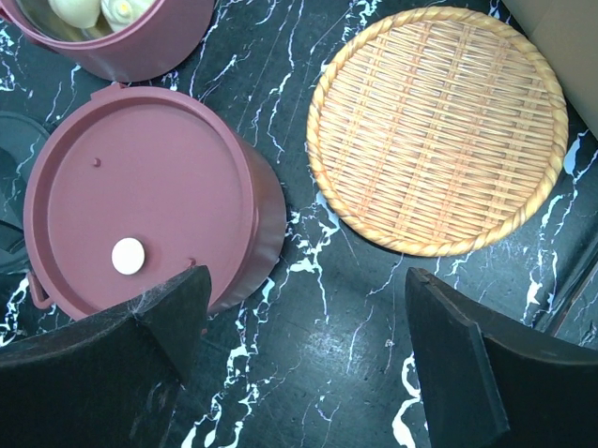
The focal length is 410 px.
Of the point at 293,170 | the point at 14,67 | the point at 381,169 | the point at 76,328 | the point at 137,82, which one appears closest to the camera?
the point at 76,328

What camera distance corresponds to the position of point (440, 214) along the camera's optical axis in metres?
0.281

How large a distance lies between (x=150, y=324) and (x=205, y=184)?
0.148m

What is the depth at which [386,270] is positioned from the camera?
0.302 meters

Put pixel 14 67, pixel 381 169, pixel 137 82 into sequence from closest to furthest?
pixel 381 169 < pixel 137 82 < pixel 14 67

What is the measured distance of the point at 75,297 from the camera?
0.250m

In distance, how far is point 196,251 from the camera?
0.239m

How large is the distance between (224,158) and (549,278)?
0.775 ft

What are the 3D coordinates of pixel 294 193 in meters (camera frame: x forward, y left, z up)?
(0.322, 0.003, 0.024)

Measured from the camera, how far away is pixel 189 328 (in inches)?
5.12

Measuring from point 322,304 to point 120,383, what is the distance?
0.761 ft

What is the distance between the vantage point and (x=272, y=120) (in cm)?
33.1

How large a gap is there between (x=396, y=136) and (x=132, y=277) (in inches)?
7.97

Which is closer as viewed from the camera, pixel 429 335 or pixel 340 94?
pixel 429 335

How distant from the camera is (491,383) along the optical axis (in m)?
0.072

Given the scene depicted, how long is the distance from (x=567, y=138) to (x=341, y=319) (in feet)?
0.662

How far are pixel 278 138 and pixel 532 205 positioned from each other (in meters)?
0.193

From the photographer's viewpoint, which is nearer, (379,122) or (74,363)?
(74,363)

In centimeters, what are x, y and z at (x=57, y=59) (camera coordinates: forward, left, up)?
(38.0, 21.7, 14.8)

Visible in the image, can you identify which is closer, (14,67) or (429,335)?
(429,335)

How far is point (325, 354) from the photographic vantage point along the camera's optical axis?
30.7cm

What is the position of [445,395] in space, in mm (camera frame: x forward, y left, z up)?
(99, -37, -43)

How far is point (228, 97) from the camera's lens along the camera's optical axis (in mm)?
340
